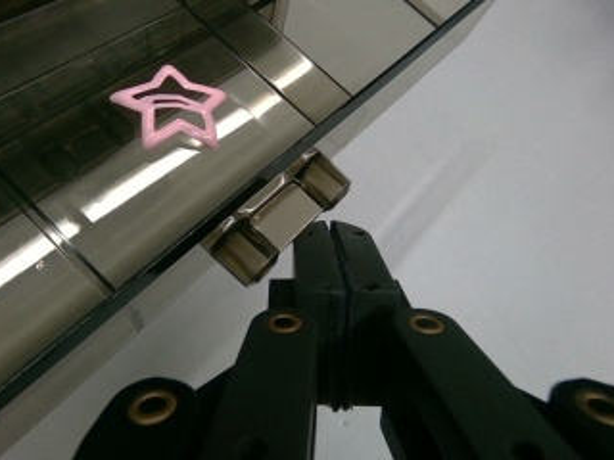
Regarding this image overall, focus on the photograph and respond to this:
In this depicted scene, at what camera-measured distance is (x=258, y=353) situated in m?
0.065

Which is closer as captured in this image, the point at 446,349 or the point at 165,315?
the point at 446,349

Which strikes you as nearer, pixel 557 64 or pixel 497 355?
pixel 497 355

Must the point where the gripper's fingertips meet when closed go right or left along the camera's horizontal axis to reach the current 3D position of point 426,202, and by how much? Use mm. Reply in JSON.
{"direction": "right", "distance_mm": 54}

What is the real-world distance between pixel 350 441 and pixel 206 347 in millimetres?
63

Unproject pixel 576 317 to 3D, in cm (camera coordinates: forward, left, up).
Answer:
(19.9, -12.7, -4.1)

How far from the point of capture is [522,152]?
0.239 m

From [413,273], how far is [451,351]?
0.125 m

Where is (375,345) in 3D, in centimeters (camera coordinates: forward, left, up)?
(7.9, -1.3, -2.2)

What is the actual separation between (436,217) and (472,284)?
1.40 inches

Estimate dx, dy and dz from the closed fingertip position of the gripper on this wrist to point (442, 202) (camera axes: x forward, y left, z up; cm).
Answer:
(9.6, -6.2, 2.1)

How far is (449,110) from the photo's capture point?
9.44 inches

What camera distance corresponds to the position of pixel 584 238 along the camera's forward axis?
0.222m

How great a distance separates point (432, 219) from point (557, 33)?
0.667ft

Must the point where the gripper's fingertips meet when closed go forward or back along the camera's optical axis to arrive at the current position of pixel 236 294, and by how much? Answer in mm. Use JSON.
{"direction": "forward", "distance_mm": 51}

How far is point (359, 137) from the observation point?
0.215 metres

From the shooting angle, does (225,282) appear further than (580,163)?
No

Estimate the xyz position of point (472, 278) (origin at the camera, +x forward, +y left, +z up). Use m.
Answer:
(0.195, -0.076, -0.023)

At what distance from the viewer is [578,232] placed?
223mm

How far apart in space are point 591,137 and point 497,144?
0.071m

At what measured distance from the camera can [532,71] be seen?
27.4 centimetres

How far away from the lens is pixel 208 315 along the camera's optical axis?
159 mm

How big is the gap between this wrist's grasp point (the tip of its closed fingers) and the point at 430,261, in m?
0.095

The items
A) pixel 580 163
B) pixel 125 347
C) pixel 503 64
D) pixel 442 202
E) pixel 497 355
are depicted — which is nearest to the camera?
pixel 125 347

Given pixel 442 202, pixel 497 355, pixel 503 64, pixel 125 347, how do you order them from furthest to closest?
pixel 503 64
pixel 442 202
pixel 497 355
pixel 125 347

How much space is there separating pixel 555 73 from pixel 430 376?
0.291 metres

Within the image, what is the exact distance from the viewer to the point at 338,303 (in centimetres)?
8.0
